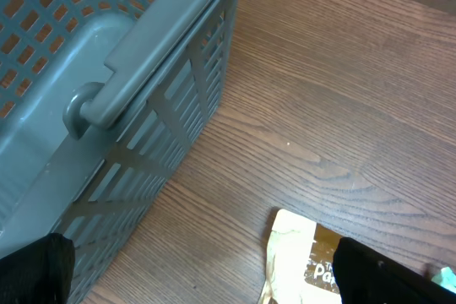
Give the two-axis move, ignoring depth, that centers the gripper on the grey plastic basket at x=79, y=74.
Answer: Left: 17.2cm, up: 0.0cm.
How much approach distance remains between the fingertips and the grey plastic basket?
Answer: 32.8cm.
